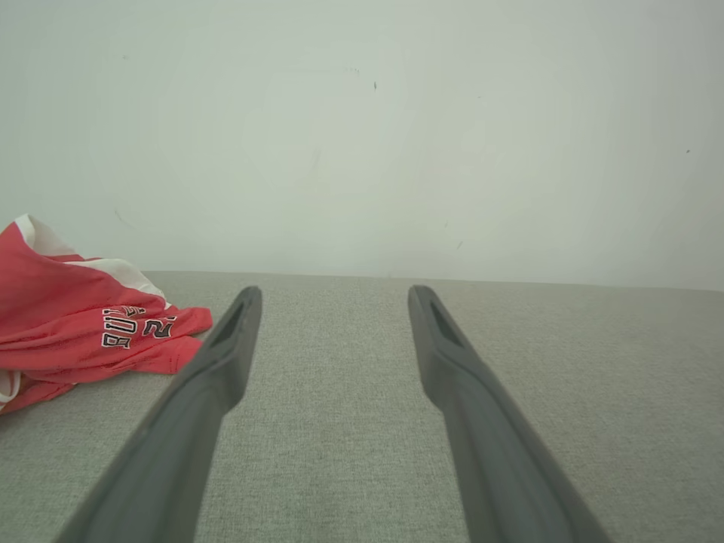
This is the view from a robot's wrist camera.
| camera range to the point at x=150, y=445 | 6 cm |
| the garment near x=37, y=332 z distance from camera | 22 cm |
| farther object (the point at x=458, y=310 | the point at x=7, y=363) | the point at x=458, y=310 |
| 3D dist the garment near x=37, y=332 to the point at x=458, y=310 | 38 cm |
| the point at x=357, y=124 range from camera | 58 cm |
